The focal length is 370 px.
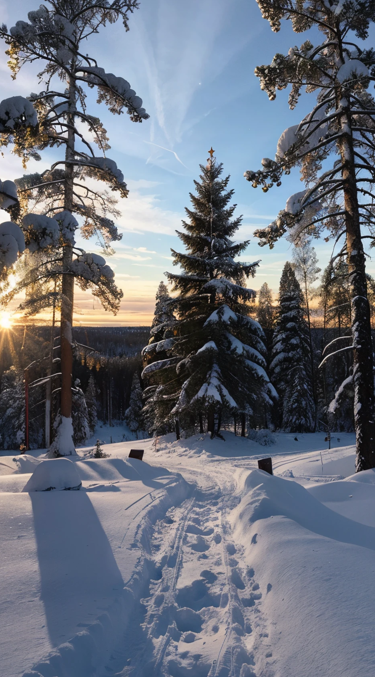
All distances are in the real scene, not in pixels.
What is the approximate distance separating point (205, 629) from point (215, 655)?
443 millimetres

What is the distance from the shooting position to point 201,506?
8100mm

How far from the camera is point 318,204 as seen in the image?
33.4 feet

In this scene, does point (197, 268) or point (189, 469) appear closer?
point (189, 469)

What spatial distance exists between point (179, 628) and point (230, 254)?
17689mm

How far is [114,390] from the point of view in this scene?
65.8 meters

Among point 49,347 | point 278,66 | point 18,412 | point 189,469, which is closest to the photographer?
point 278,66

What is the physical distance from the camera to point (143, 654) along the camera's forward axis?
314cm

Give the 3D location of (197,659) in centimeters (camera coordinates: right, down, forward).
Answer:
(9, 283, 311)

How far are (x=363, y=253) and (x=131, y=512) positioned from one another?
25.3 ft

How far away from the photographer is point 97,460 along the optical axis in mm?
11233

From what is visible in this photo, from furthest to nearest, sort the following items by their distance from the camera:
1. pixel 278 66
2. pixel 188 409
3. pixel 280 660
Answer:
pixel 188 409 → pixel 278 66 → pixel 280 660

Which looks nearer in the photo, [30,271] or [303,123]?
[303,123]

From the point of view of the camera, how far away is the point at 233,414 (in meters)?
18.5

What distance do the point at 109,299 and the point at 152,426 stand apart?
8799mm

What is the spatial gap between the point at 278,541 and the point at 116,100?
14273 mm

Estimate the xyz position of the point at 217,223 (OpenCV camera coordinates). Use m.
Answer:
(1.59, -6.03, 19.99)

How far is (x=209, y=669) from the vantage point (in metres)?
2.99

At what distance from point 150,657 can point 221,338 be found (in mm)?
15616

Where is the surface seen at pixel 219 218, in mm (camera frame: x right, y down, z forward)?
(1687, -6277, 19930)

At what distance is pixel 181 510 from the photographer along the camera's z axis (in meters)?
7.69

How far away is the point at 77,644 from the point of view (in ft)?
9.74
